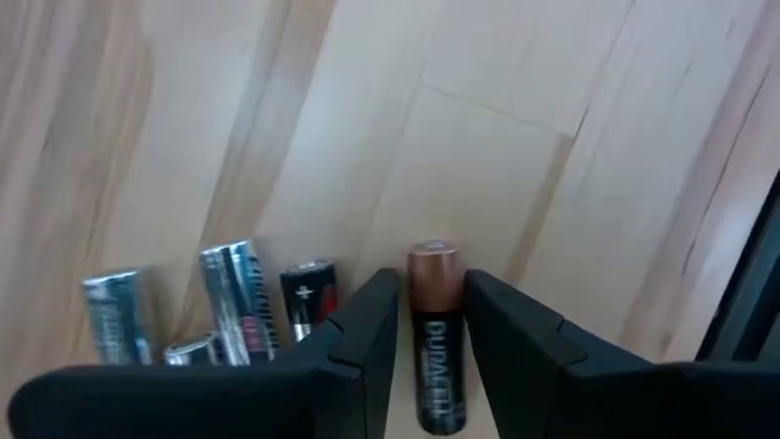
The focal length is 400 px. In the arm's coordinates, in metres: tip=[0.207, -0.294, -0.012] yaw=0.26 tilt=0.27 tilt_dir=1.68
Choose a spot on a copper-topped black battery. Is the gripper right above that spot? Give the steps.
Copper-topped black battery: at (435, 329)
Spot straight below the gripper: (430, 292)
Offset right in the picture ≈ -0.001 m
Offset up in the picture ≈ -0.004 m
Picture right, in the arm's axes = (cos(yaw), sin(yaw)) = (cos(0.26), sin(0.26)) = (0.966, 0.257)
Picture up, in the arm's axes = (-sin(yaw), cos(yaw)) = (-0.257, 0.966)
Move = offset right × picture right + offset up × picture up = -0.001 × (0.966, 0.257) + (-0.004) × (-0.257, 0.966) = (0.000, -0.004) m
Target = tip + move = (0.207, -0.294) + (0.000, -0.004) = (0.207, -0.298) m
Length of the move = √(0.000² + (-0.004)²) = 0.004 m
Lined up (within 0.02 m)? 0.004 < 0.02, so yes
